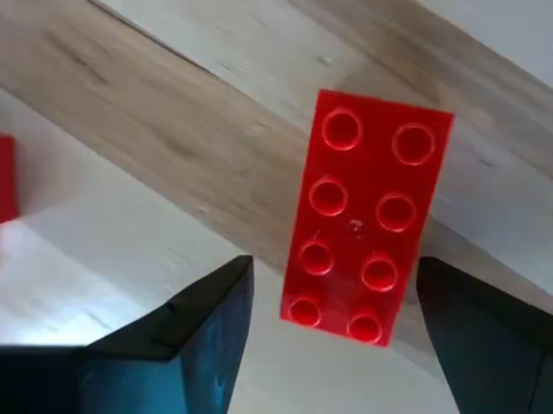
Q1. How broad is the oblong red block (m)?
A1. about 0.031 m

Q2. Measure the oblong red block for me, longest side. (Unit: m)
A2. about 0.062 m

